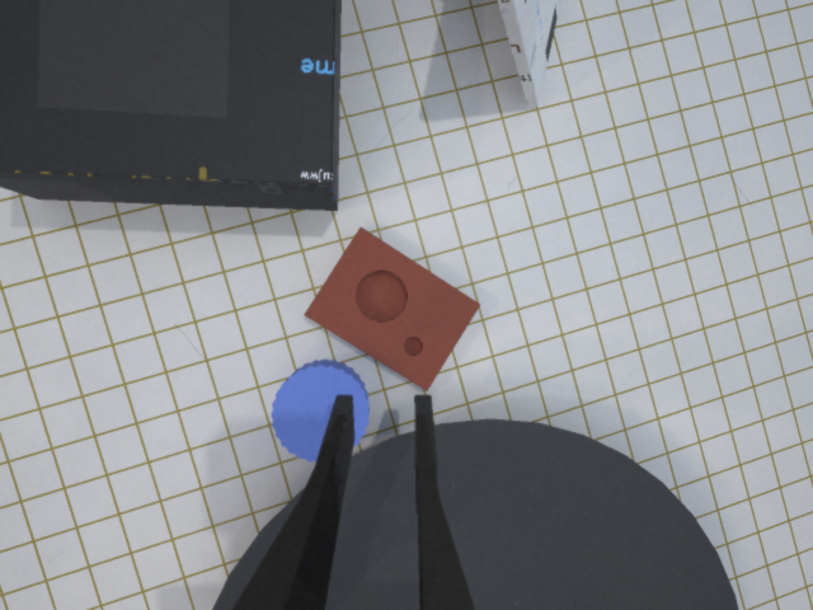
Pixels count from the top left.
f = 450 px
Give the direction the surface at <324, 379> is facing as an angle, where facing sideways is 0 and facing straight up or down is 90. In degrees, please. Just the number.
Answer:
90
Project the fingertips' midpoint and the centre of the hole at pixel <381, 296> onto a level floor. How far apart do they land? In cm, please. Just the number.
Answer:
4.7
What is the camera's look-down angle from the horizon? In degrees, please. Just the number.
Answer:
84
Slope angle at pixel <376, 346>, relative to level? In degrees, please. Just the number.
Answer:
0
